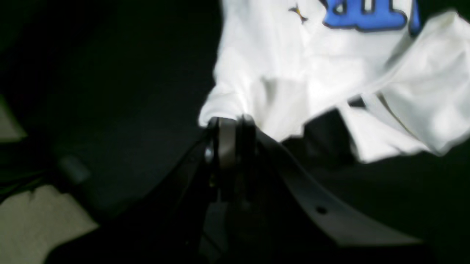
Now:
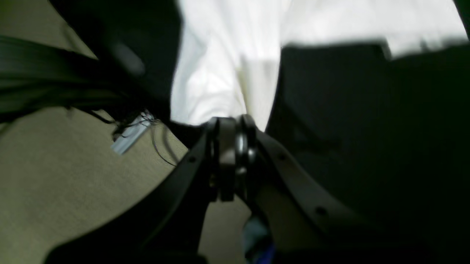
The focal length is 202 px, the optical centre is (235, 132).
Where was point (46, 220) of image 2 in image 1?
out of view
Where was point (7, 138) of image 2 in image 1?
out of view
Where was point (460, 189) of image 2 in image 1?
out of view
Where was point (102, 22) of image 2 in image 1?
[56, 141]
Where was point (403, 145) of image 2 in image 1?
out of view
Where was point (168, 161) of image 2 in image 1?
hidden
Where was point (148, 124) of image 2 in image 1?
hidden
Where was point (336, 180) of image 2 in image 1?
out of view
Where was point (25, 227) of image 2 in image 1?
out of view
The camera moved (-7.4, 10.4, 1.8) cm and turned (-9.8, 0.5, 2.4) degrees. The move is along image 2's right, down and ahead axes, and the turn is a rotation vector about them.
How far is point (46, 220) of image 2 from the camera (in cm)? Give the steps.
Same point in image 1: out of view, so can't triangulate
Depth ≈ 107.3 cm
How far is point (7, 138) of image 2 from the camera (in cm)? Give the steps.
Same point in image 1: out of view, so can't triangulate
Depth ≈ 100.3 cm
